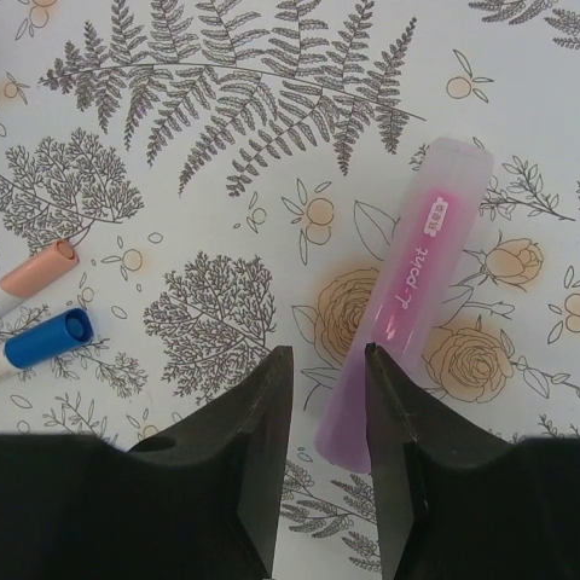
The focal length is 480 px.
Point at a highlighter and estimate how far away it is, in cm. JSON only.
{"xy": [448, 187], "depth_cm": 16.3}
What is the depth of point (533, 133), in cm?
16.5
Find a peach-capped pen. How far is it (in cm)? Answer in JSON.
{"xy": [46, 266], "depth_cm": 19.3}
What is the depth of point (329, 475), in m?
0.181
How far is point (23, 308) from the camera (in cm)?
20.6
